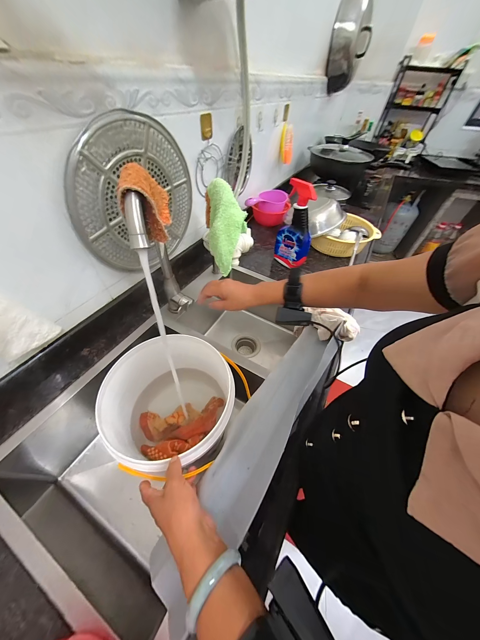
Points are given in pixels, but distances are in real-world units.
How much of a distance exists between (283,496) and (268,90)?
1284mm

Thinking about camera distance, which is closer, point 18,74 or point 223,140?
point 18,74

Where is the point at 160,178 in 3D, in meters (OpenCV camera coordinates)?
(-0.200, -0.355, 0.528)

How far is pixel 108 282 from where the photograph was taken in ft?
1.756

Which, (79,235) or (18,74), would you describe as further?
(79,235)

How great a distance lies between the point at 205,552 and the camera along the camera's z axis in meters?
0.225

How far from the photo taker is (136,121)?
419 mm

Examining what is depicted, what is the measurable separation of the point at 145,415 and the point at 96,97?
666 mm

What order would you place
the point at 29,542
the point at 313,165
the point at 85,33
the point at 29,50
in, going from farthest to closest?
the point at 313,165 → the point at 85,33 → the point at 29,542 → the point at 29,50

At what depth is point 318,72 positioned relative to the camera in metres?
1.326

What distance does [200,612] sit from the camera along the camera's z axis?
197 millimetres

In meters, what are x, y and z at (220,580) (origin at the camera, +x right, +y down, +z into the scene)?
(-0.020, 0.260, 0.210)

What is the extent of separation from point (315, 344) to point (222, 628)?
0.478 metres

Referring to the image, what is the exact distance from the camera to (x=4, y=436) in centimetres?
41.1

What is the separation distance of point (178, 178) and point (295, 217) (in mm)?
379

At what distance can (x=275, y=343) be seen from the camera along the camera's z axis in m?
0.858

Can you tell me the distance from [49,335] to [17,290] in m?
0.097

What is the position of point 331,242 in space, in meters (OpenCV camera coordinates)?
(0.367, -0.309, 0.841)

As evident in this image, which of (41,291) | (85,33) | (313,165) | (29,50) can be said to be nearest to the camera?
(29,50)

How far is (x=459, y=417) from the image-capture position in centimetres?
13.8

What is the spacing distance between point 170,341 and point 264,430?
0.288 meters

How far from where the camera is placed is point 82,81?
0.345 metres

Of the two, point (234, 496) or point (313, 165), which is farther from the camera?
point (313, 165)
